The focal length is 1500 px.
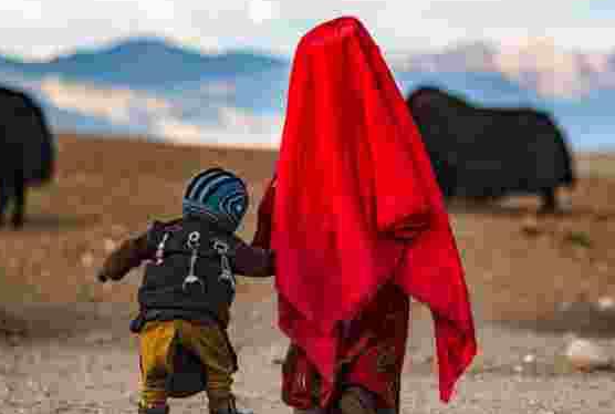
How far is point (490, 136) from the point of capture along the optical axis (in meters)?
24.6

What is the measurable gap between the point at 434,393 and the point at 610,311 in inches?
229

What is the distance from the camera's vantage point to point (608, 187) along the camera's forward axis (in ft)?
102

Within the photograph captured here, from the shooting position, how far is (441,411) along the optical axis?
33.1ft

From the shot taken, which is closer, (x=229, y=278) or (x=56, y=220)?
(x=229, y=278)

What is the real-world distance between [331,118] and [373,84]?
11.7 inches

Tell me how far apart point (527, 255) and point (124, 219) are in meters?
6.27

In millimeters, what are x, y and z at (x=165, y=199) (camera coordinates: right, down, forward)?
(-2335, -120, 24803)

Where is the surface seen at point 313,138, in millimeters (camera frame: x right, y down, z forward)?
(33, -369, 8153)

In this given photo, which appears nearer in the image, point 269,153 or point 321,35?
point 321,35

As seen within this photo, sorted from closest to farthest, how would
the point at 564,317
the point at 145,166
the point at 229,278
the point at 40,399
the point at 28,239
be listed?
the point at 229,278 < the point at 40,399 < the point at 564,317 < the point at 28,239 < the point at 145,166

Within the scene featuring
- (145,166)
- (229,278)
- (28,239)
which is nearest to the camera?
(229,278)

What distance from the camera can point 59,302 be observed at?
1629 centimetres

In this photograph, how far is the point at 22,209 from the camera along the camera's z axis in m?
20.8

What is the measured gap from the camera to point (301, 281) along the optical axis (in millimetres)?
8104

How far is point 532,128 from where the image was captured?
2505 centimetres

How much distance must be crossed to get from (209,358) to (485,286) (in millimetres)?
10018

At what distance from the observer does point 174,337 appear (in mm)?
7805

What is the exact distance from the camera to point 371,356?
8.23 m

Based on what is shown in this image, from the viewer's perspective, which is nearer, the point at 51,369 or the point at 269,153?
the point at 51,369

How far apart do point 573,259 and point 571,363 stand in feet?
23.1

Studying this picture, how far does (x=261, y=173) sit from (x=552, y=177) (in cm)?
649

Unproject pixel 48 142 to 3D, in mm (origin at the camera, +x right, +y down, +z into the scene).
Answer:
(-3596, -899, 20965)
